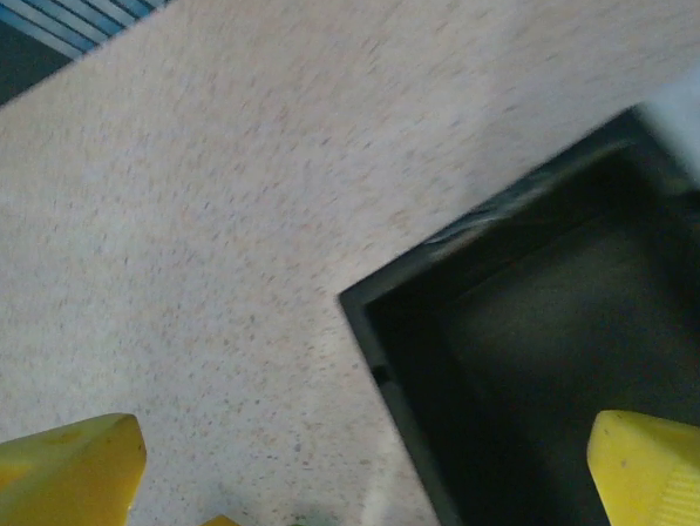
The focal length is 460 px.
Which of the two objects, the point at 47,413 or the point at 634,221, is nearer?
the point at 634,221

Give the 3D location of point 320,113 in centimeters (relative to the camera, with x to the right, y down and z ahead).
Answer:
(-1.8, -9.4, 28.9)

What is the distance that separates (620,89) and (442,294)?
12.6 centimetres

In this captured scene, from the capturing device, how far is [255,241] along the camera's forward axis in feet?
0.989

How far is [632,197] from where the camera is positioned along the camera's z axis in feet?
0.534

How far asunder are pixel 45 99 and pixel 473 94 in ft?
1.393

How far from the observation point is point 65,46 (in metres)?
0.415

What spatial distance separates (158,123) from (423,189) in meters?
0.233

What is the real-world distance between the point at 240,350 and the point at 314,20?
0.220 meters

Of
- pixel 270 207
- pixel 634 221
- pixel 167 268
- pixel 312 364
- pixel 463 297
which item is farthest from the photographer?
pixel 167 268

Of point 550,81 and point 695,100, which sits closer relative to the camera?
point 695,100

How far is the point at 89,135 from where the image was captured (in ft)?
1.336

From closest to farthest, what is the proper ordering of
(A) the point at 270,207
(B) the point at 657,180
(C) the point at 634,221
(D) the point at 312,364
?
1. (B) the point at 657,180
2. (C) the point at 634,221
3. (D) the point at 312,364
4. (A) the point at 270,207

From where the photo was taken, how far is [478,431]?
19.9cm

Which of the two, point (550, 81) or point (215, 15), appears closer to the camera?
point (550, 81)

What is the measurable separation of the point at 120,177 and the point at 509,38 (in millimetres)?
311

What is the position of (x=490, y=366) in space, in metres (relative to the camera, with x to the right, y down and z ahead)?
(0.067, 0.050, 0.217)

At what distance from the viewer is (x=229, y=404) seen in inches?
11.68

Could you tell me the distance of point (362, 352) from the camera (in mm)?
170

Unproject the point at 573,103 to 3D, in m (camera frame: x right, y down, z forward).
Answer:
(0.108, -0.076, 0.218)

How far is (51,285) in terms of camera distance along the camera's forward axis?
0.409 m

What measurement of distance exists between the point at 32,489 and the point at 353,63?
27.0 cm

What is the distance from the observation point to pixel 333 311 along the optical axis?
0.267m
